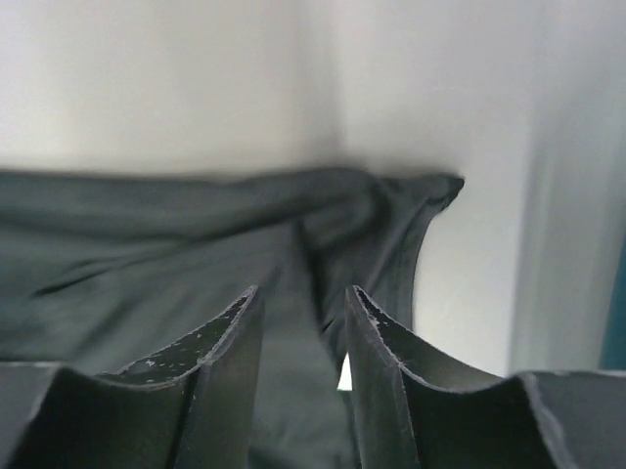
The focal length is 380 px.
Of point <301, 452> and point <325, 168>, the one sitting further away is point <301, 452>.
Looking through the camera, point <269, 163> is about nineteen centimetres away.
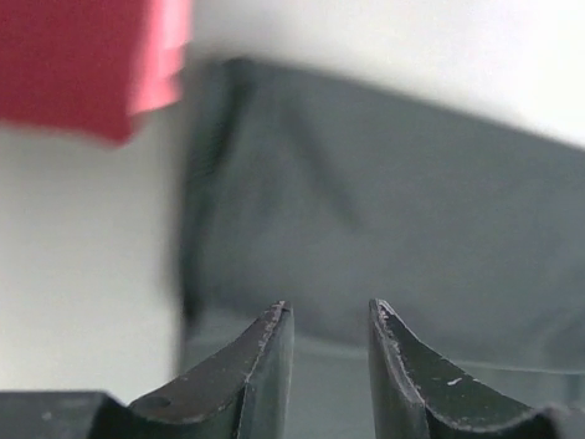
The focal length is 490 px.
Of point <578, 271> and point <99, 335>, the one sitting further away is point <578, 271>.
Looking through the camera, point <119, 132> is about fourteen centimetres away.
